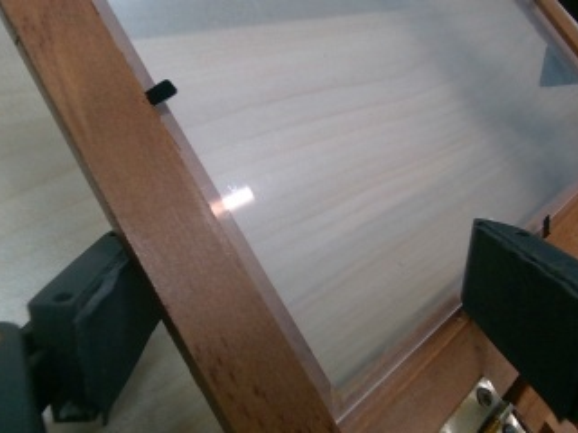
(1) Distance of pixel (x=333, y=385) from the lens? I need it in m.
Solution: 0.115
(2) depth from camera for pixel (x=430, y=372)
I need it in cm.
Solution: 9.4
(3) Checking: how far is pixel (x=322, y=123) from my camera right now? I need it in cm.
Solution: 18.5
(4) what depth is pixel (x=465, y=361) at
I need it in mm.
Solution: 98
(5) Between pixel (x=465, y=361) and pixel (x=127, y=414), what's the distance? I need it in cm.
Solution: 8.9
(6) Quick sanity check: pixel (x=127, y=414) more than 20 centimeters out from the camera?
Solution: no
